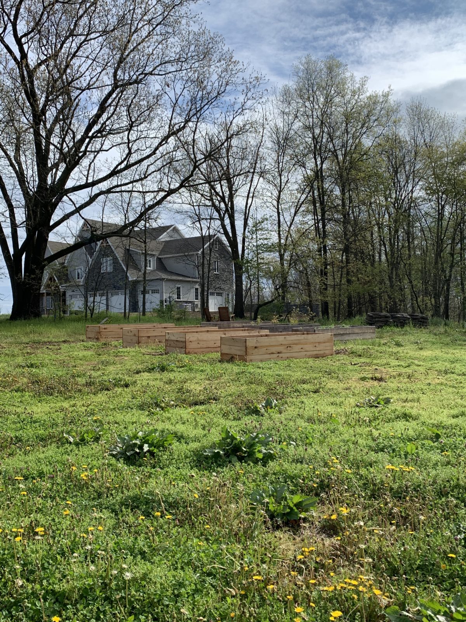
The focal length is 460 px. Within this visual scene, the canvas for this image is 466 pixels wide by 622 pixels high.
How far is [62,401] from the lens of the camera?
5.84 metres

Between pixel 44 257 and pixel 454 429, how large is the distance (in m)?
20.7

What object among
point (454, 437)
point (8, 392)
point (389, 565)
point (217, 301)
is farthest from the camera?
point (217, 301)

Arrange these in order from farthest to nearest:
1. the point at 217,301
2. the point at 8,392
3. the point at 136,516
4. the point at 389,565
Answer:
the point at 217,301
the point at 8,392
the point at 136,516
the point at 389,565

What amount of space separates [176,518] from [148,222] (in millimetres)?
18001

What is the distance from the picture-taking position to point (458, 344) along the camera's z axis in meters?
13.2

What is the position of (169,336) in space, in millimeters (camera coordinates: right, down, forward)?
(-1534, 628, 11078)

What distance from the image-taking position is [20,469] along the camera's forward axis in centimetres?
338

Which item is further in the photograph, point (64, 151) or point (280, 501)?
point (64, 151)

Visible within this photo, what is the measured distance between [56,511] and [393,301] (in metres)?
27.8

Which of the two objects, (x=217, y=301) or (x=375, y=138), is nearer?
(x=375, y=138)

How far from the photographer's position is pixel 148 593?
1.99 meters

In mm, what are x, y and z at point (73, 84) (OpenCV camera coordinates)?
(-6156, -8751, 17594)

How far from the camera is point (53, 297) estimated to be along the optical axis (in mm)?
26188

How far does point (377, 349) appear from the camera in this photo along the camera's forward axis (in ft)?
37.7

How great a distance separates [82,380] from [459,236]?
28.6 meters

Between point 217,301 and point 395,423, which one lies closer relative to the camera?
point 395,423

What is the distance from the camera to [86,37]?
17703 millimetres

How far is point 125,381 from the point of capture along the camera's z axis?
23.2 feet

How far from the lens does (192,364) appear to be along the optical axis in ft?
29.6

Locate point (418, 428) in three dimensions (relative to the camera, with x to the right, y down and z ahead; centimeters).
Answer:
(172, 109, 423)

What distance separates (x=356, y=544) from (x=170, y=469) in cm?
151

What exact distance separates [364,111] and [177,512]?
27.0 m
